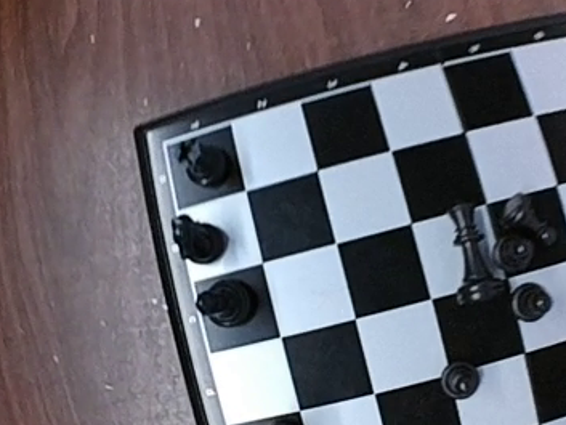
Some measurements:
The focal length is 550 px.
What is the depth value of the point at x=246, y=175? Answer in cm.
About 23.3 cm.
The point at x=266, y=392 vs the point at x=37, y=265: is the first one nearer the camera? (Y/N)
Y.
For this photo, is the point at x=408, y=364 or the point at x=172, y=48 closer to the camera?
The point at x=408, y=364.
